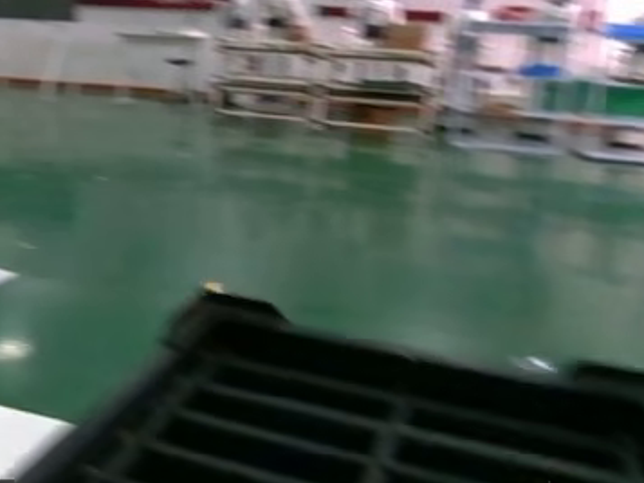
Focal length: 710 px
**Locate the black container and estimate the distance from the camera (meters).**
(376, 447), 0.45 m

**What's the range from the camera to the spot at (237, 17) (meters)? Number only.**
6.33

